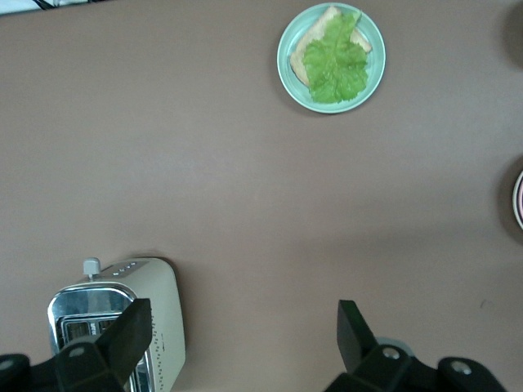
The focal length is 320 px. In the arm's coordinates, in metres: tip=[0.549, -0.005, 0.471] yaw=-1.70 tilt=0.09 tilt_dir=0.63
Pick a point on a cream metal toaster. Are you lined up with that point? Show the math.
Cream metal toaster: at (84, 308)
Going straight down, the gripper lands at: (273, 224)
Error right in the picture ~ -0.288 m
Error up in the picture ~ -0.109 m
Picture right, in the arm's axes = (cos(yaw), sin(yaw)) = (cos(-1.70), sin(-1.70)) = (-0.129, -0.992)
Picture up, in the arm's axes = (-sin(yaw), cos(yaw)) = (0.992, -0.129)
Move = error right * picture right + error up * picture up = -0.288 * (-0.129, -0.992) + (-0.109) * (0.992, -0.129) = (-0.071, 0.300) m
Target = tip + move = (0.549, -0.005) + (-0.071, 0.300) = (0.478, 0.295) m
Distance to move = sqrt((-0.071)**2 + 0.300**2) = 0.308 m
Lined up (within 0.02 m)? 0.308 >= 0.02, so no
